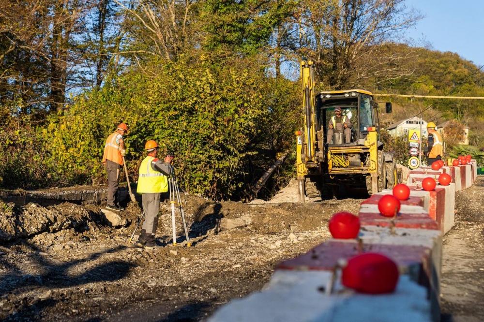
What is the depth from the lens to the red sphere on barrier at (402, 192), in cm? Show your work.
Opposite edges: (392, 191), (410, 191)
Real size across the line of sight ≈ 19.8 cm
Size in pixels = 410 − 392 = 18 px
Focal length ≈ 540 px
Depth = focal length × real size ÷ size in pixels = 540 × 19.8 ÷ 18 = 594.0 cm
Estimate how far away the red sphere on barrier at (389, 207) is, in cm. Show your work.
Opposite edges: (389, 194), (389, 217)
Real size across the line of sight ≈ 19.9 cm
Size in pixels = 217 − 194 = 23 px
Depth = focal length × real size ÷ size in pixels = 540 × 19.9 ÷ 23 = 467.2 cm
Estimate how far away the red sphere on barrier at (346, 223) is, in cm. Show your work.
Opposite edges: (328, 225), (360, 225)
Real size across the line of sight ≈ 21.5 cm
Size in pixels = 360 − 328 = 32 px
Depth = focal length × real size ÷ size in pixels = 540 × 21.5 ÷ 32 = 362.8 cm
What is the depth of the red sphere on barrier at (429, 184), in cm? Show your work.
Opposite edges: (421, 184), (436, 184)
Real size across the line of sight ≈ 21.6 cm
Size in pixels = 436 − 421 = 15 px
Depth = focal length × real size ÷ size in pixels = 540 × 21.6 ÷ 15 = 777.6 cm
